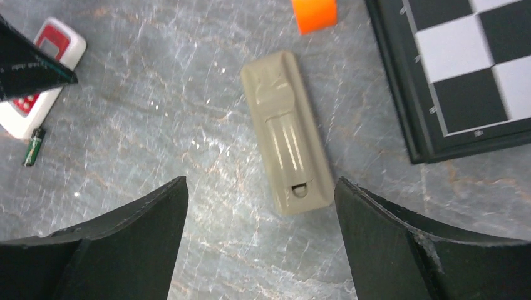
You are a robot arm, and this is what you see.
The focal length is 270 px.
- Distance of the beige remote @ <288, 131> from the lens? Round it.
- 21 centimeters
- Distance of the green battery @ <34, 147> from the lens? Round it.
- 30 centimeters
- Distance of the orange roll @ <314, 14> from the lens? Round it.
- 21 centimeters
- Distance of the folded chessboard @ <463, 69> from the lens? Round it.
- 17 centimeters
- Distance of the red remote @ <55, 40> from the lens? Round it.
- 28 centimeters
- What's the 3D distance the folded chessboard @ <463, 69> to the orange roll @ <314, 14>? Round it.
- 11 centimeters
